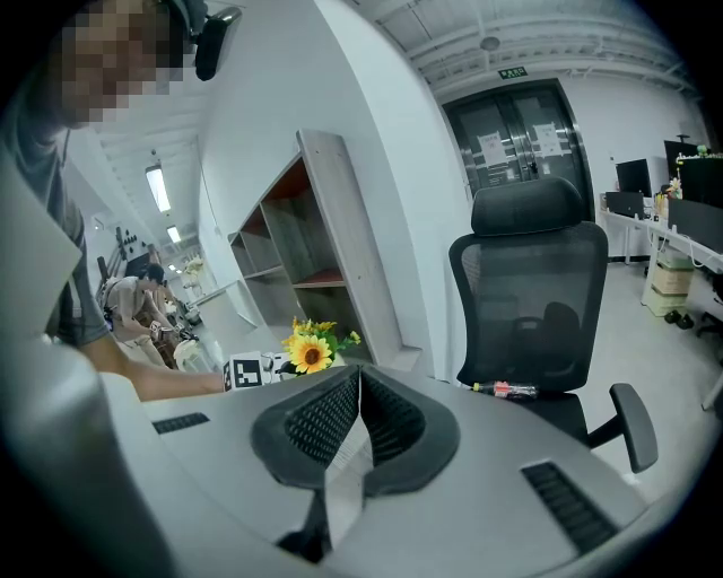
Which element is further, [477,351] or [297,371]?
[477,351]

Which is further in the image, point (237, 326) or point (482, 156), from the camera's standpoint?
point (482, 156)

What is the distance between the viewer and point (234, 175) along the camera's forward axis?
2.121 ft

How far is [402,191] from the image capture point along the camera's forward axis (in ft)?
0.97

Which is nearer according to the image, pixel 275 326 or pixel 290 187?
pixel 290 187

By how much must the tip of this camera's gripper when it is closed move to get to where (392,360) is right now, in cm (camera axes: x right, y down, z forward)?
(8.2, 13.4, 29.1)

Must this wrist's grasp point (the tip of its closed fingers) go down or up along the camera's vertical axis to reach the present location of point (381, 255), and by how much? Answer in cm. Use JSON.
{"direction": "up", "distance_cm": 11.6}

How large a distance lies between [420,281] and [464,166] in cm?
239.2

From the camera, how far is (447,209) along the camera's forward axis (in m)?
0.57

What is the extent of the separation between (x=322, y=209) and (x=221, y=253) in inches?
67.69

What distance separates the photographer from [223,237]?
1.16 meters

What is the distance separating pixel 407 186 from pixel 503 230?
0.31 m

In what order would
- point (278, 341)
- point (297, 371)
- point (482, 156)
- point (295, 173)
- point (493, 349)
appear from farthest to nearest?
point (482, 156)
point (278, 341)
point (493, 349)
point (297, 371)
point (295, 173)

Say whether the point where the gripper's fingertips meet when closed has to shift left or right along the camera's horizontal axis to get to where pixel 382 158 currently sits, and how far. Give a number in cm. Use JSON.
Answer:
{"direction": "right", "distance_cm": 4.4}

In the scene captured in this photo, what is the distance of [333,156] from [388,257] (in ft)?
0.74

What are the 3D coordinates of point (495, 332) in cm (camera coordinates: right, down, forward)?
(40.0, 14.3, 42.8)

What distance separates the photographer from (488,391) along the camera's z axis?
41.6 centimetres

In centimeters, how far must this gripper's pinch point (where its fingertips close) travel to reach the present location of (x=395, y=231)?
27.4

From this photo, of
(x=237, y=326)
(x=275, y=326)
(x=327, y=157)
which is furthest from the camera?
(x=237, y=326)

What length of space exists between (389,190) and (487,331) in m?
0.48

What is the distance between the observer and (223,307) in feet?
3.46

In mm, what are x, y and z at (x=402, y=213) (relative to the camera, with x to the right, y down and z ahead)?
(75, -131, 296)

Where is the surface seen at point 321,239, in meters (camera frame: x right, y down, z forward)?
(-0.113, -0.125, 0.459)

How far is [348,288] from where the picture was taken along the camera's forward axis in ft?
0.98

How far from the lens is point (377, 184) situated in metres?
0.30

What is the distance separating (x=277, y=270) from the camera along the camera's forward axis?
46.0 cm
